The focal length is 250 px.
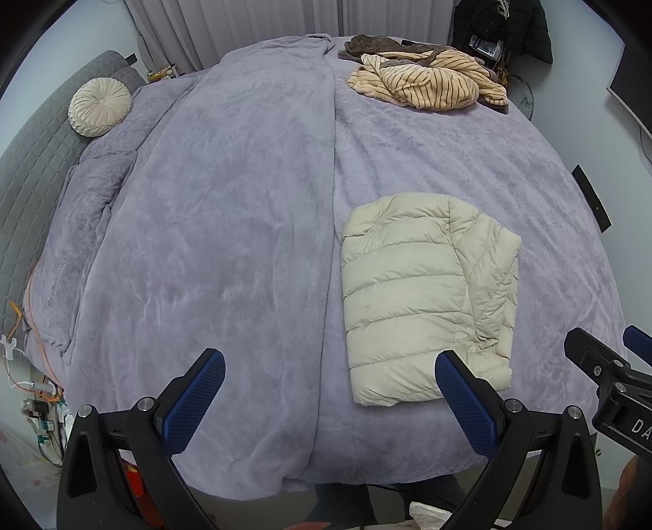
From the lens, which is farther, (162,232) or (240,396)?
(162,232)

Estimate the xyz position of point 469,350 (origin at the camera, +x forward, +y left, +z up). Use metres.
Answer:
(0.297, -0.194, -0.101)

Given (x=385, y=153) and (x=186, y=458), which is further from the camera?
(x=385, y=153)

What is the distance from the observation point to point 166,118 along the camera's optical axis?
2.484ft

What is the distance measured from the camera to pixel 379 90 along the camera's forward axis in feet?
1.889

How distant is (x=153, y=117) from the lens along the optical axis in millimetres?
731

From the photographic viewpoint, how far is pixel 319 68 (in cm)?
65.1

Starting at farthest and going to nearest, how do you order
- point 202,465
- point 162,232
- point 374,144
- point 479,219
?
1. point 374,144
2. point 162,232
3. point 479,219
4. point 202,465

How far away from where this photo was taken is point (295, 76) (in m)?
0.643

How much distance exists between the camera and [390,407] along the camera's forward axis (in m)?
0.300

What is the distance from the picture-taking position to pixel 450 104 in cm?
52.1

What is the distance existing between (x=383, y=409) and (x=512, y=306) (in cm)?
25.1

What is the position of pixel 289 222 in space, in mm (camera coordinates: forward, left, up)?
(411, 65, 91)

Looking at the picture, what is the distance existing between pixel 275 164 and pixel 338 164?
0.132 m

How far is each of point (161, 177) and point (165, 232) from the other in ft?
0.693

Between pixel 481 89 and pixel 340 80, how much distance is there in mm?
478

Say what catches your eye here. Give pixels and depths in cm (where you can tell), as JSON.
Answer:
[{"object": "grey headboard", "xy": [37, 163]}, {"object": "purple bed cover", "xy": [228, 228], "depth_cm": 42.4}, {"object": "cream quilted puffer jacket", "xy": [424, 294], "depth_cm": 33.5}, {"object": "round cream cushion", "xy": [100, 107]}]

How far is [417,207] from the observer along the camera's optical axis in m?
0.411
